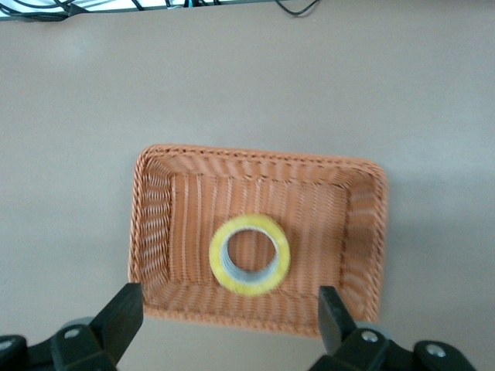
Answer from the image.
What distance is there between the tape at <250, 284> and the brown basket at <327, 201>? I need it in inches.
6.6 in

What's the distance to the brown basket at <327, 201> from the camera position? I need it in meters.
0.453 m

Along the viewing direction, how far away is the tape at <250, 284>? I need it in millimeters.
421 mm

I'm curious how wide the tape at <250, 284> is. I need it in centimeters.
11.2 cm

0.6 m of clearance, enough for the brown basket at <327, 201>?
yes

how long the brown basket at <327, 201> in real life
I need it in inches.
13.6 in

